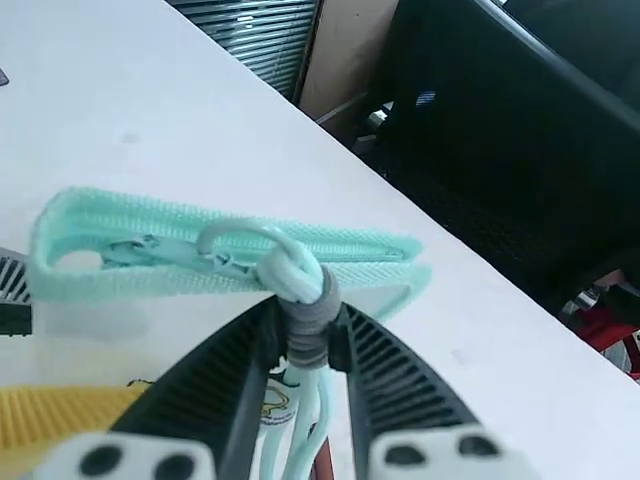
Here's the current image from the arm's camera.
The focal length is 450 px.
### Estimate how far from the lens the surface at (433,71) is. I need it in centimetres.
62.0 centimetres

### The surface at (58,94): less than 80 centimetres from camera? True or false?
true

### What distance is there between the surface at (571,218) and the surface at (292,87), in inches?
32.0 inches

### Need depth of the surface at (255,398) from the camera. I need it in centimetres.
10.2 centimetres

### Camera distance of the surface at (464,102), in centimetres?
59.9 centimetres

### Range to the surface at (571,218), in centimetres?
59.4 centimetres

